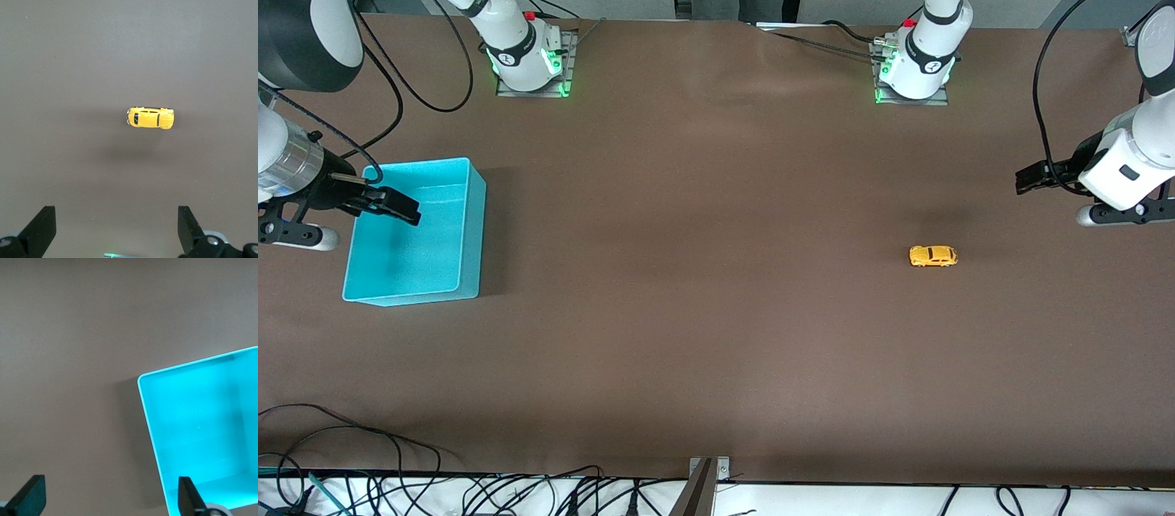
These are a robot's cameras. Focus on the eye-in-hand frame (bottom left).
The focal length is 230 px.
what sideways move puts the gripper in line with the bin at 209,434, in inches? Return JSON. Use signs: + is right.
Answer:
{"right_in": 8.2}
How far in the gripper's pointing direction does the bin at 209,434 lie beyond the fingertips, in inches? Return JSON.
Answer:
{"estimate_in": 14.6}
